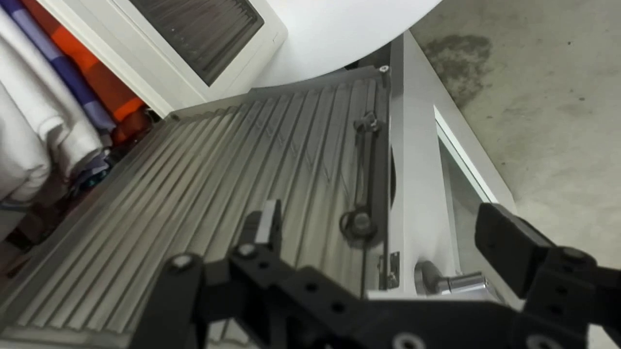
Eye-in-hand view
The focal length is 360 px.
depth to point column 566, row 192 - 62.9in
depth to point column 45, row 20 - 12.0in
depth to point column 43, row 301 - 7.4in
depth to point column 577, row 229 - 68.3in
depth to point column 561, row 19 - 45.7in
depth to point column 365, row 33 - 22.4in
